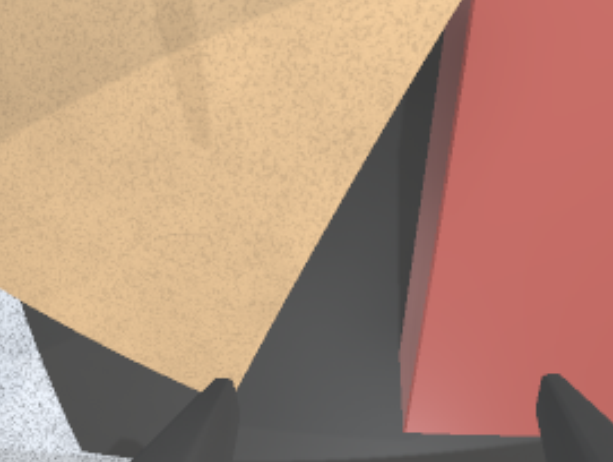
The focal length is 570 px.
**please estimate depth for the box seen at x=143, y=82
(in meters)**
0.110

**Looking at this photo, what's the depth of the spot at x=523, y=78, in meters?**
0.131

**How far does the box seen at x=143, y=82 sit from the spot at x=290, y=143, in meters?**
0.033

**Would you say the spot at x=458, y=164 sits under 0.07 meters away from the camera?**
No.

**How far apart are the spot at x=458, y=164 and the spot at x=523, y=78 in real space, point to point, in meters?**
0.028

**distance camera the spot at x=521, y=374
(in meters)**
0.172

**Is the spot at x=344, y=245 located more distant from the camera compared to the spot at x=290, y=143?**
Yes.

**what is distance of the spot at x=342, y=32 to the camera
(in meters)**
0.101

